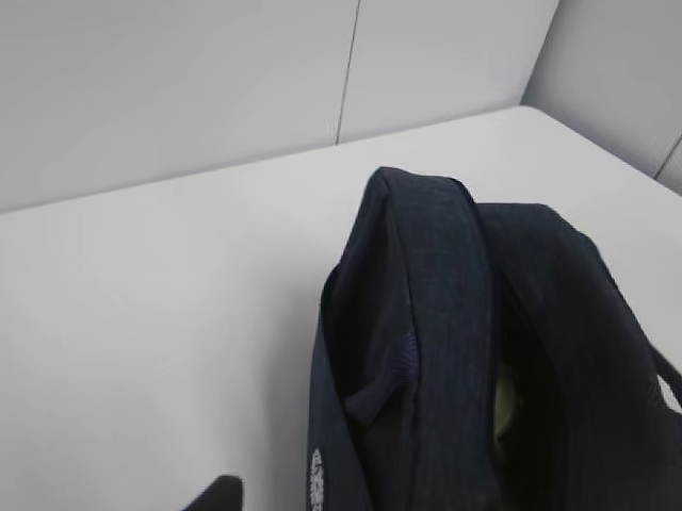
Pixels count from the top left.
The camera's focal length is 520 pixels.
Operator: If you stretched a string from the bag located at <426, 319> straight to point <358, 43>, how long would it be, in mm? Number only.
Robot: 442
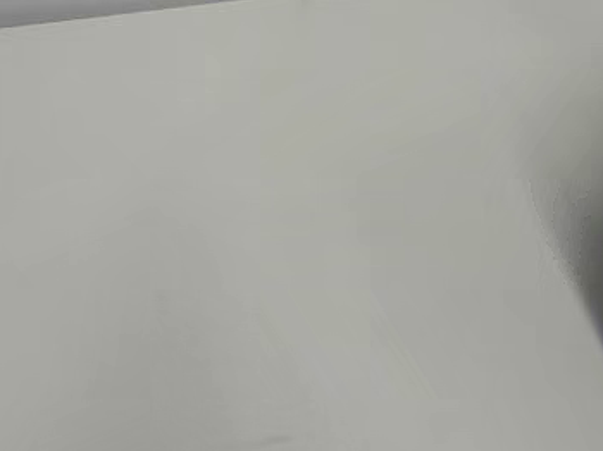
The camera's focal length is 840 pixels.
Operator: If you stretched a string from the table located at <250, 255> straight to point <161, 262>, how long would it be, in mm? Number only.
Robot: 51
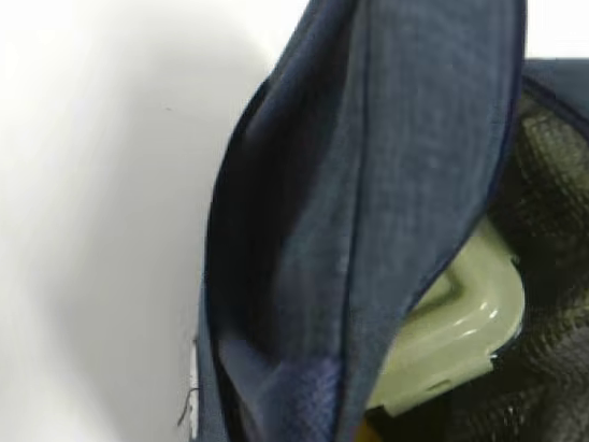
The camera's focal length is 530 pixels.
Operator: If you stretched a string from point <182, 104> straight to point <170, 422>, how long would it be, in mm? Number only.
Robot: 189
